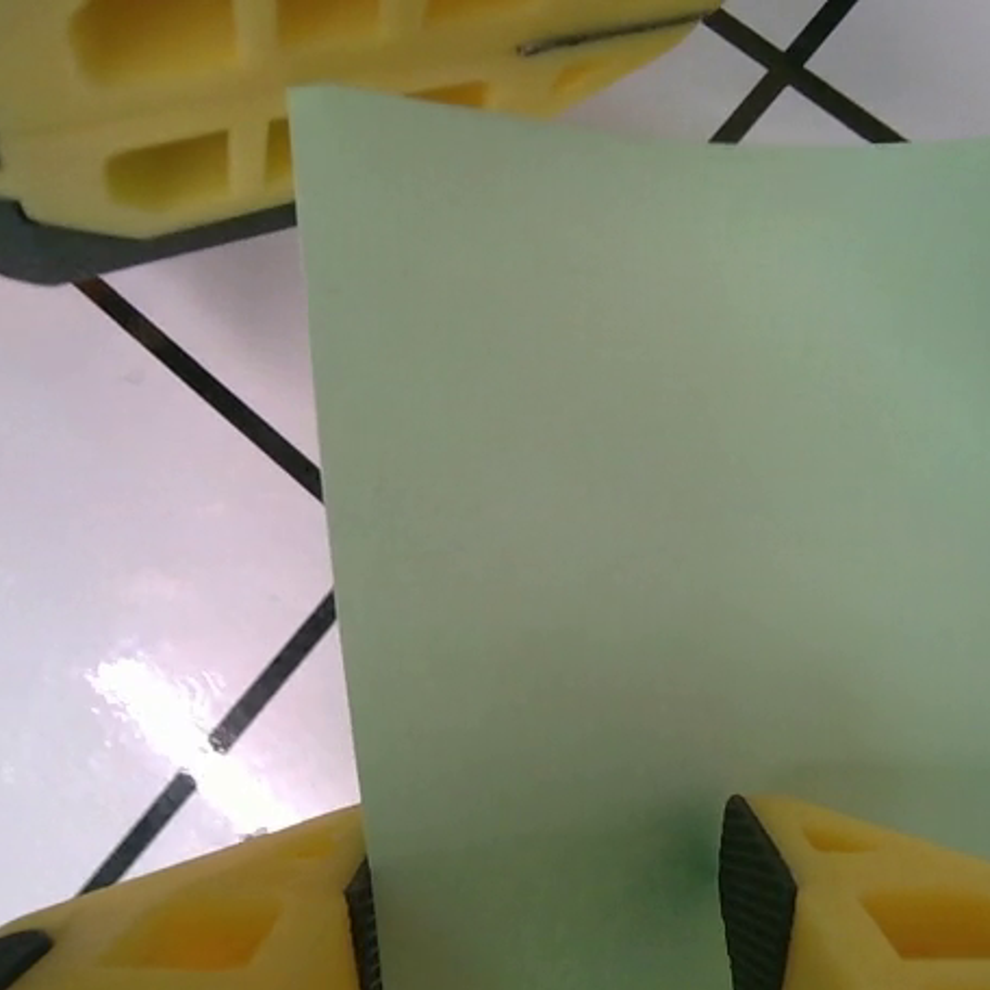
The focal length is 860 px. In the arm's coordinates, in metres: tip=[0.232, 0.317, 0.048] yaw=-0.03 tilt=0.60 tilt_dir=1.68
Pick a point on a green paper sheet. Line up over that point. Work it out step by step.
Green paper sheet: pixel (804, 357)
Where the gripper would land: (591, 788)
Gap right in the image ≈ 0.032 m
Gap up in the image ≈ 0.062 m
Image right, in the arm's axes = (cos(yaw), sin(yaw)) = (cos(-0.03), sin(-0.03)) = (1.000, -0.030)
Image up, in the arm's axes = (-sin(yaw), cos(yaw)) = (0.030, 1.000)
Move = gap right × image right + gap up × image up = 0.032 × (1.000, -0.030) + 0.062 × (0.030, 1.000) = (0.034, 0.061) m
Goal = tip + move = (0.232, 0.317) + (0.034, 0.061) = (0.266, 0.378) m
Distance to move = √(0.034² + 0.061²) = 0.070 m
Lined up already (within 0.02 m)? 0.070 ≥ 0.02, so no
